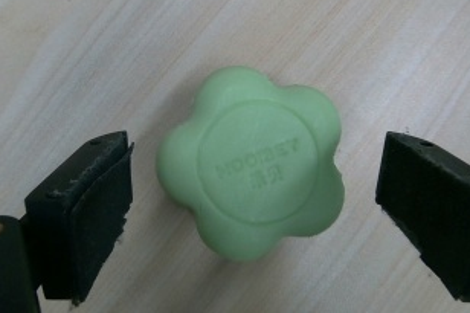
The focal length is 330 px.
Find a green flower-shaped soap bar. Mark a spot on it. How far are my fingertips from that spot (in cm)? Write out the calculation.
Where the fingertips would meet: pixel (254, 152), depth ≈ 11.4 cm
Green flower-shaped soap bar: pixel (244, 162), depth ≈ 10.3 cm
Ahead = object depth − fingertip depth = 10.3 − 11.4 = -1.1 cm
Right of the fingertips ≈ -0.4 cm
Down from the fingertips ≈ 0.3 cm
Straight-line distance = √(ahead² + right² + down²) = √((-1.1)² + (-0.4)² + 0.3²) = 1.2 cm
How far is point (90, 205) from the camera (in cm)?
7.2
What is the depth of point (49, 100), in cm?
13.5
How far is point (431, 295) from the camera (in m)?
0.142
